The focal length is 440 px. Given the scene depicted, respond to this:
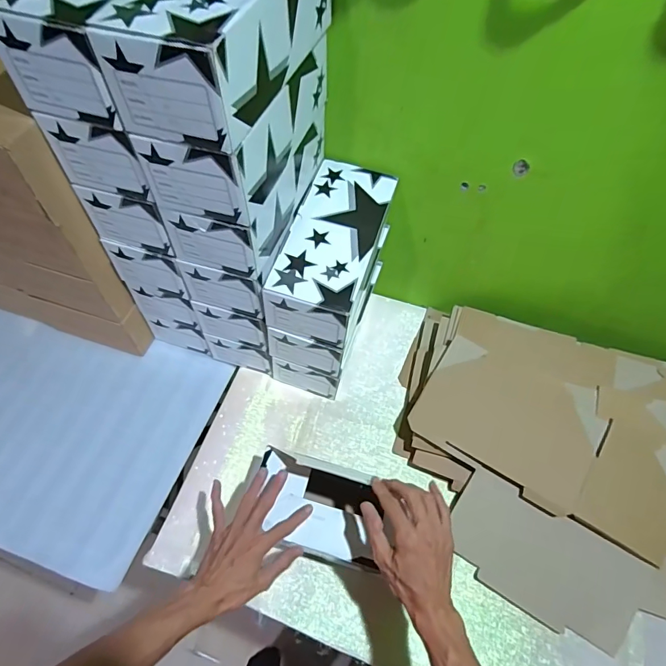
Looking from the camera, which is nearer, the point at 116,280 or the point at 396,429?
the point at 116,280

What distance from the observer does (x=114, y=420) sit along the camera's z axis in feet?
2.48

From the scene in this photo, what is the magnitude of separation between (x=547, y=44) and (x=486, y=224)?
271 mm

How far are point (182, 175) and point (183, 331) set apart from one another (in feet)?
1.24

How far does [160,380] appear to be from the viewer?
79.5 cm

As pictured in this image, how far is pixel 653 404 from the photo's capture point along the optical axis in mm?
751

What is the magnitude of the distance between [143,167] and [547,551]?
0.75 m

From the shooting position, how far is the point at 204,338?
77.1 centimetres

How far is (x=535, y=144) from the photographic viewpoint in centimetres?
61.3

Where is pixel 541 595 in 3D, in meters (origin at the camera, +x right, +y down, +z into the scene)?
(0.301, 0.385, 0.649)

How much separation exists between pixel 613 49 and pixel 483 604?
71.2 cm

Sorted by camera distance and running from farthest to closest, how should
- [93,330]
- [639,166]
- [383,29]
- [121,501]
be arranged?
[93,330]
[121,501]
[639,166]
[383,29]

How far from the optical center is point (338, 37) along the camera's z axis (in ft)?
1.89

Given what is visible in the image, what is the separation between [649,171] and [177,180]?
590mm

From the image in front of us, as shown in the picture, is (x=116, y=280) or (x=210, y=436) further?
(x=210, y=436)

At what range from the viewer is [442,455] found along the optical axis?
2.385 feet

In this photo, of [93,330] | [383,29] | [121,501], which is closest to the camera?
[383,29]

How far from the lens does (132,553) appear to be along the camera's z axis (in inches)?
25.36

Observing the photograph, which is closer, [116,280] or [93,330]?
[116,280]

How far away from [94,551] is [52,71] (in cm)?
64.1

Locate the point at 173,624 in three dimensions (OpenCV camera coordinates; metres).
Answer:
(-0.173, 0.314, 0.443)

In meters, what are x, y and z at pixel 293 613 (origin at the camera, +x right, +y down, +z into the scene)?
(-0.060, 0.411, 0.616)

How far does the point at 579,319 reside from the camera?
0.90 meters
